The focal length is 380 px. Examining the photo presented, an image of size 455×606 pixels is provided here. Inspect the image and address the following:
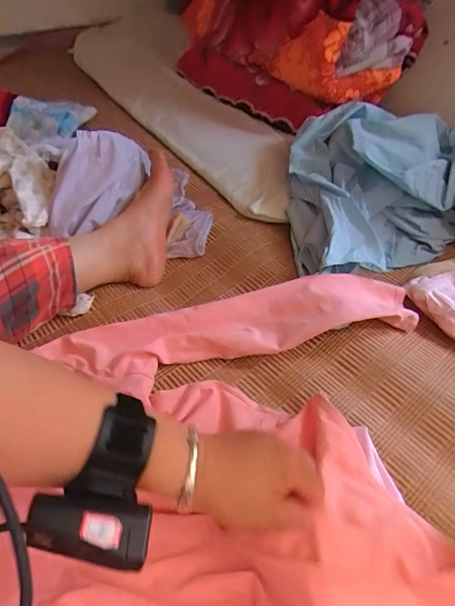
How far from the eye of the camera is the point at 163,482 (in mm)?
244

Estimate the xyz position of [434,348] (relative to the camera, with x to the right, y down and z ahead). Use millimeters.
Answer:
(256, 57, 493)

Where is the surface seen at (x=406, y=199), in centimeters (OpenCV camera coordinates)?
(27.4, -15.9, 61.4)

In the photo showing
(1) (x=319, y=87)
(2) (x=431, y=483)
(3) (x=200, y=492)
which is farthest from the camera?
(1) (x=319, y=87)

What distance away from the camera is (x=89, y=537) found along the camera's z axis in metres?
0.207

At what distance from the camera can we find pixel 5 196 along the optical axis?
506 millimetres

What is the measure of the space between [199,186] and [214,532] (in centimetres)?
53.9

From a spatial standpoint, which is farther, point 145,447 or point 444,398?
point 444,398

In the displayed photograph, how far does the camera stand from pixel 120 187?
1.724 feet

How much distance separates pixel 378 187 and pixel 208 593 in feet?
1.888

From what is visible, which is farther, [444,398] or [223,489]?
[444,398]

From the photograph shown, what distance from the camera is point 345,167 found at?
2.019 ft

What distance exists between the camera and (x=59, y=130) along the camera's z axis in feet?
2.235

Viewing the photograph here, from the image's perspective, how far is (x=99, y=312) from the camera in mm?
500

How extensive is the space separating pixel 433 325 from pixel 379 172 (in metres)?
0.242

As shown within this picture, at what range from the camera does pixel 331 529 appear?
288 mm

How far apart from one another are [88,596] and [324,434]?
0.770 feet

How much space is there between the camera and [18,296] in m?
0.420

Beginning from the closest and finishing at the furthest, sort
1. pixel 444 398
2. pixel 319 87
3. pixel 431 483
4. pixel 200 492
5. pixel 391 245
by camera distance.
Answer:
pixel 200 492 < pixel 431 483 < pixel 444 398 < pixel 391 245 < pixel 319 87

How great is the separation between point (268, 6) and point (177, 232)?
1.623 ft

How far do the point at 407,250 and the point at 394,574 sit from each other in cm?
46.1

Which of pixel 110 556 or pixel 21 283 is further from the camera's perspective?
pixel 21 283

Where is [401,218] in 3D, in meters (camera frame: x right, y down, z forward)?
(0.275, -0.133, 0.634)
